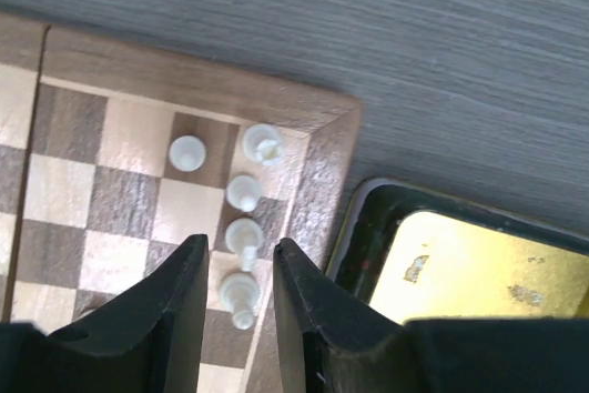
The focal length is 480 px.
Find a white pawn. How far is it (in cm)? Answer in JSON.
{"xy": [237, 288], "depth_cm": 22.7}
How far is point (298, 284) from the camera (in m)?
0.100
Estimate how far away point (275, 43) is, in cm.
23.5
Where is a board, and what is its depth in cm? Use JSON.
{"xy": [26, 204], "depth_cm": 21.6}
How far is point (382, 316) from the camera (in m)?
0.084
